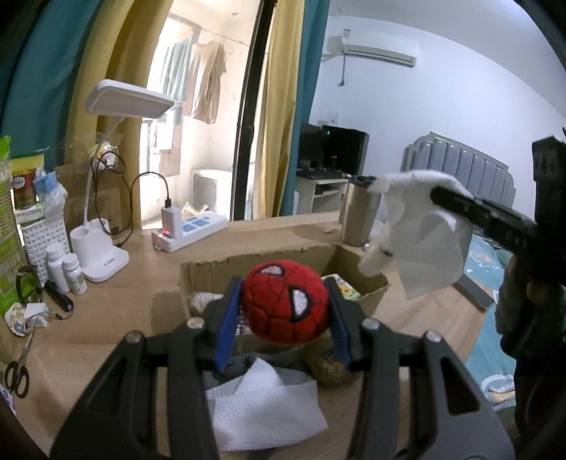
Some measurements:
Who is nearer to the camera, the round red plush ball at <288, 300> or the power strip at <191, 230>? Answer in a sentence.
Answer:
For the round red plush ball at <288, 300> versus the power strip at <191, 230>, closer to the camera is the round red plush ball.
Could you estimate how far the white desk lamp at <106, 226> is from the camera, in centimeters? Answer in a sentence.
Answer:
From where the picture was taken, the white desk lamp at <106, 226> is about 30.7 centimeters away.
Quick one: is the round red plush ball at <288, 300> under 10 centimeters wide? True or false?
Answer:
true
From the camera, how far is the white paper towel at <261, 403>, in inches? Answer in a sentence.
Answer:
The camera sees the white paper towel at <261, 403> at a depth of 5.4 inches.
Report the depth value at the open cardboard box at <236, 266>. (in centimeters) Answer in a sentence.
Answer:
In this image, the depth of the open cardboard box at <236, 266> is roughly 29.0 centimeters.
